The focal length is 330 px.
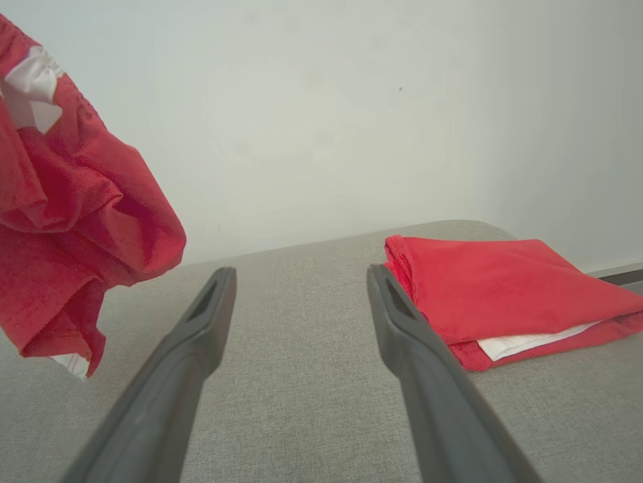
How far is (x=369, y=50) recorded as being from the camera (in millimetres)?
580

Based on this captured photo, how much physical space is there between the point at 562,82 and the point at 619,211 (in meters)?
0.339

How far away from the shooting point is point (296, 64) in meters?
0.577

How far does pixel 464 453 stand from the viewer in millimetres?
56

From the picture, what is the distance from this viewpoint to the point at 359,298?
1.207 ft

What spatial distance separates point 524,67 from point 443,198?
264mm

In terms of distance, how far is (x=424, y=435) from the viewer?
6.6 cm

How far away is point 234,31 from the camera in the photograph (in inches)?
21.68

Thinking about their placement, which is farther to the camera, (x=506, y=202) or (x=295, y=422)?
(x=506, y=202)

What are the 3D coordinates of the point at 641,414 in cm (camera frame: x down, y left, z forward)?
(12.3, -22.9, 21.9)

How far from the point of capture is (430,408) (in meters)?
0.066

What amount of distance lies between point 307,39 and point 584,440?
621mm

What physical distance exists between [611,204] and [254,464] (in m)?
0.899

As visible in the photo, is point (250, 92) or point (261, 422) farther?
point (250, 92)

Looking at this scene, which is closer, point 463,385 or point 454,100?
point 463,385

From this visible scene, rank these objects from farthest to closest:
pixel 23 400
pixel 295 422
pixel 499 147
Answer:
pixel 499 147 → pixel 23 400 → pixel 295 422

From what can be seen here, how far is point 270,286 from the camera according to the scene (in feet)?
1.365

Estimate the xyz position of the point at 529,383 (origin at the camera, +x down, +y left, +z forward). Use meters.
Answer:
(0.111, -0.164, 0.250)

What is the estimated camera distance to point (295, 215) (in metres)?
0.675

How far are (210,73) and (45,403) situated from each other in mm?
524

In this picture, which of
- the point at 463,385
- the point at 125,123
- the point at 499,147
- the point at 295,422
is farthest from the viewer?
the point at 499,147

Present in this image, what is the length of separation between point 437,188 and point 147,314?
1.871 feet

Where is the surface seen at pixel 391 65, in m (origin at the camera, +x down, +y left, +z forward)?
(-0.303, -0.121, 0.592)
